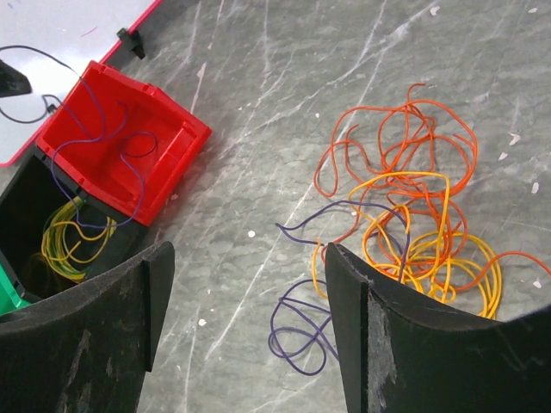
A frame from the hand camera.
Quick one: the point at <360, 131> or the point at <132, 151>, which is farther out from the camera?
the point at <132, 151>

If you measured from the camera, how much farther would the point at <286, 31> be than the point at <262, 357>, in centimeters?
10.4cm

How far back from the lens is the point at <10, 73>, in centimeters?
30.2cm

Let me know the depth of the point at <239, 361>. Answer in centimeters.
32.1cm

the depth at the point at <21, 250>, in centimeters?
43.8cm

